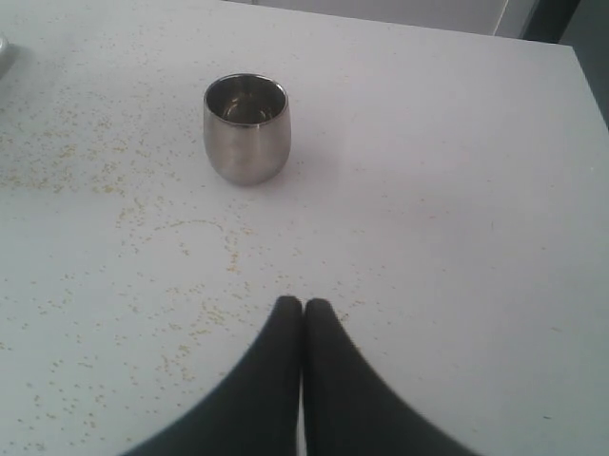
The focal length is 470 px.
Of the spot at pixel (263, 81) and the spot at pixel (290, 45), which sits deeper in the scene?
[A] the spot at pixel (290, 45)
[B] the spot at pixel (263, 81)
A
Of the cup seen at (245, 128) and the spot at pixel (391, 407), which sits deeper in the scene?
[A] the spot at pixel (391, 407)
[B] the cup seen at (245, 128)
B
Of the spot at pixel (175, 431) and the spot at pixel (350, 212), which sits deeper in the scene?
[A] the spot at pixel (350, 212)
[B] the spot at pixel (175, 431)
A
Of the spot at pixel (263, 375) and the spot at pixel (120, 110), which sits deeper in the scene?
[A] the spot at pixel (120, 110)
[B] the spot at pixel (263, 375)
A
